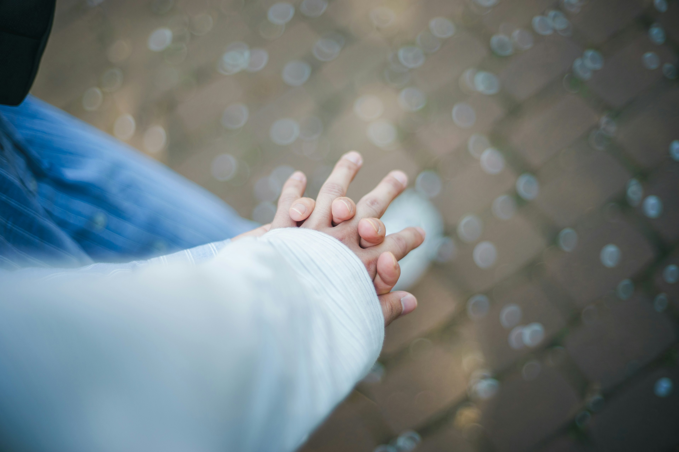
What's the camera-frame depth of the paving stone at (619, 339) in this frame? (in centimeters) 68.2 cm
